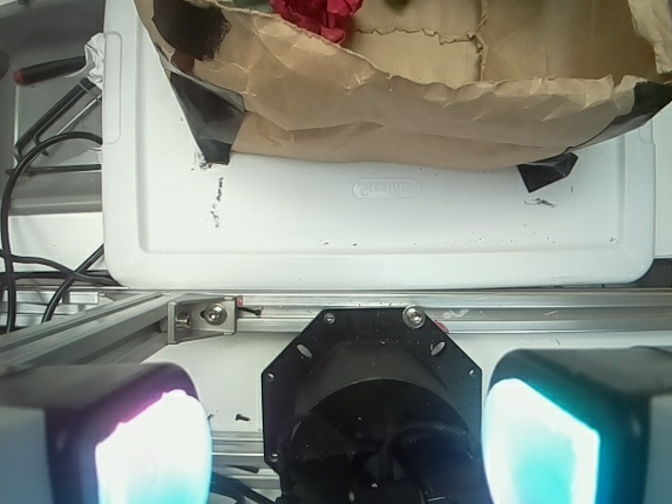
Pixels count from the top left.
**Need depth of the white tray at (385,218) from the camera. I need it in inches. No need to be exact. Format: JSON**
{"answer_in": 11}

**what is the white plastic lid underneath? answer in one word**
bag

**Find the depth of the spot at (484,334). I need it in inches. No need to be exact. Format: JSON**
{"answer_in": 11}

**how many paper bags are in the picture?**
just one

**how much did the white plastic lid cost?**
can't tell its price from the photo.

